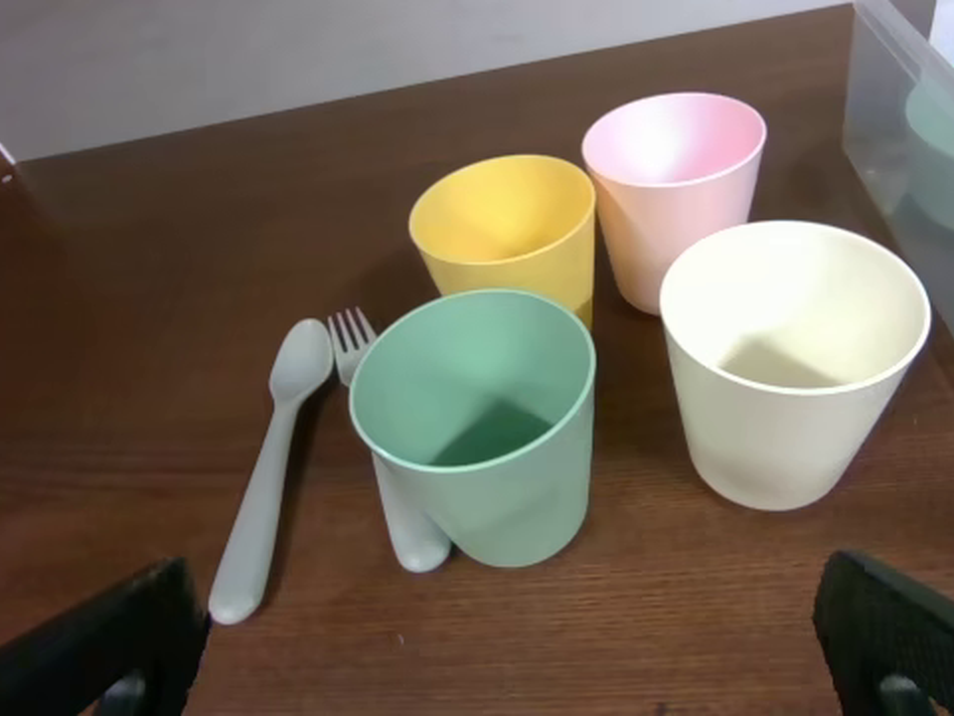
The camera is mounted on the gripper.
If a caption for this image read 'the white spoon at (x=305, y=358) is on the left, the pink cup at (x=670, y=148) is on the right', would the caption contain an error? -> No
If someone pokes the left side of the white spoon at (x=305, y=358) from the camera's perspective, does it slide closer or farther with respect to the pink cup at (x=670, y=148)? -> Closer
